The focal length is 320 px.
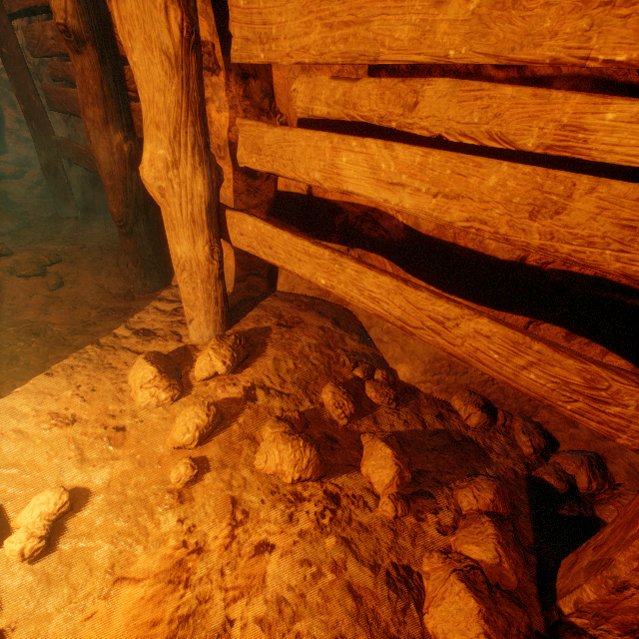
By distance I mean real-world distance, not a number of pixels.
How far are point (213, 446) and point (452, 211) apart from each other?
1.73 m

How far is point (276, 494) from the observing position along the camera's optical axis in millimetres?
1630

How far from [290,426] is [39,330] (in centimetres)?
215

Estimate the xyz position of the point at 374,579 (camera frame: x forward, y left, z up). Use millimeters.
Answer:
(1315, -228, -1071)

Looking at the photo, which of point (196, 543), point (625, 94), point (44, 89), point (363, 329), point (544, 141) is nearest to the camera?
point (544, 141)

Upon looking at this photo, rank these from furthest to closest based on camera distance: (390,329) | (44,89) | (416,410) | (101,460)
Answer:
(44,89) > (390,329) > (416,410) > (101,460)

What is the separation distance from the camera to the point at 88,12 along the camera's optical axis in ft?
6.75

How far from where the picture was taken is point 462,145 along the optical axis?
152 cm

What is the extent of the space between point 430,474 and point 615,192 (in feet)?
5.18

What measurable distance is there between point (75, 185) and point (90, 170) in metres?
2.04

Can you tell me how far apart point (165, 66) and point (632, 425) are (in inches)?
98.1

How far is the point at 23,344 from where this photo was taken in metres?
2.34

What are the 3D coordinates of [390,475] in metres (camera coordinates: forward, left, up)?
(1.64, -0.37, -0.80)

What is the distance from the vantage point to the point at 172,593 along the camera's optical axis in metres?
1.29

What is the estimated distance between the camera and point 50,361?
226 cm

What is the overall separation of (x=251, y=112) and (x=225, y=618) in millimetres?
2950

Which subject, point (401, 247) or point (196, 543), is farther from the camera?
point (401, 247)

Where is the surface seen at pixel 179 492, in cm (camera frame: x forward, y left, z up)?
(166, 73, -90)

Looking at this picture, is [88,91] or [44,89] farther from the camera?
[44,89]

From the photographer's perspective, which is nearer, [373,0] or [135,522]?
[373,0]

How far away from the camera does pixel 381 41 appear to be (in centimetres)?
113

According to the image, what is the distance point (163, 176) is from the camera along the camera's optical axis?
1863 mm

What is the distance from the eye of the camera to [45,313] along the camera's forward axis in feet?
9.25
